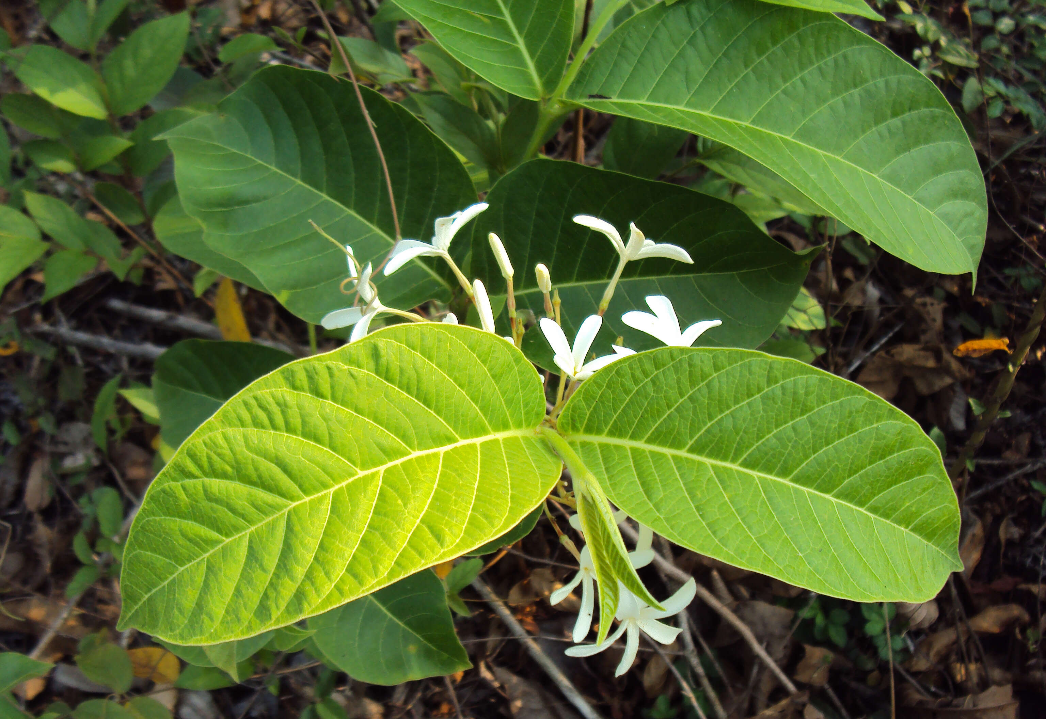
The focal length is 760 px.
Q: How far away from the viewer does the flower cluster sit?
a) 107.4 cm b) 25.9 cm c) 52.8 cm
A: b
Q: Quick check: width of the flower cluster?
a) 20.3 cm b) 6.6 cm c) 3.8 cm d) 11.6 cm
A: d
